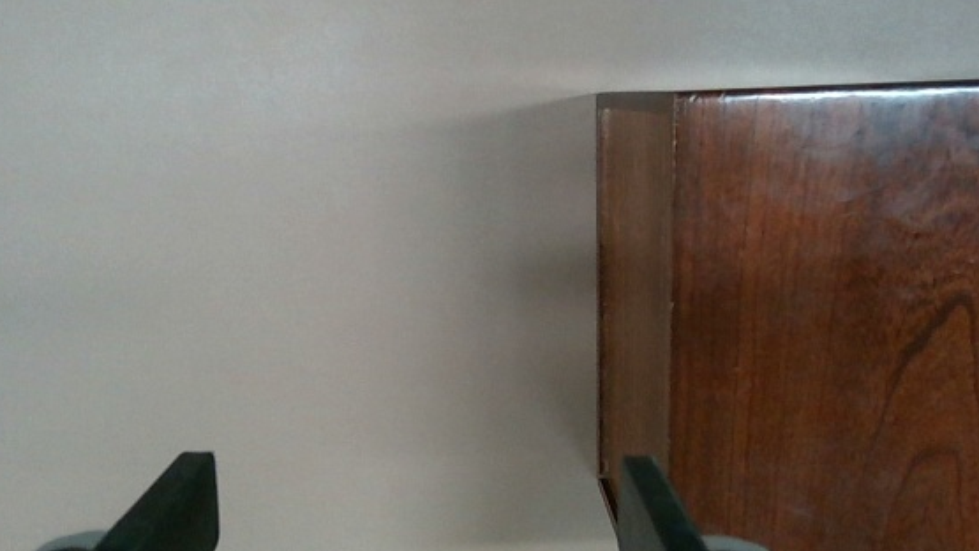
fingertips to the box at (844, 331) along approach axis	21.0 centimetres
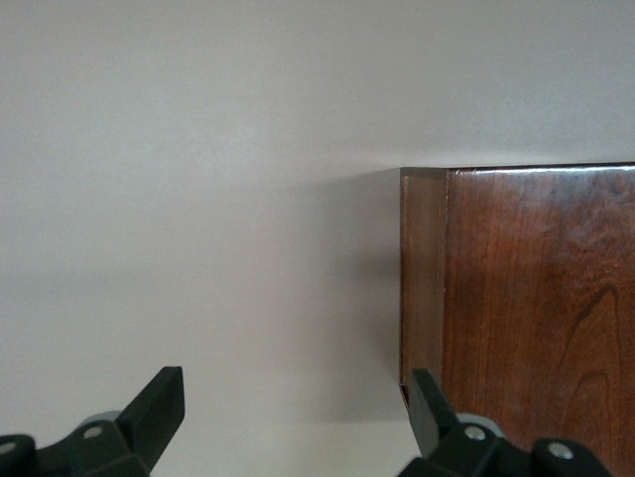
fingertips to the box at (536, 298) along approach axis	20.3 centimetres
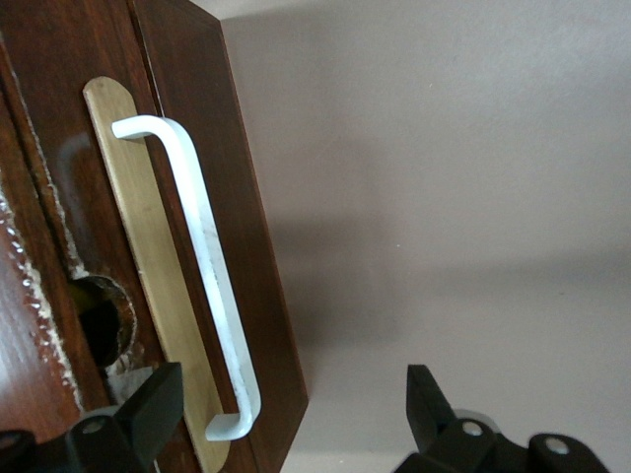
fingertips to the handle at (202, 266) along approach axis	1.4 centimetres
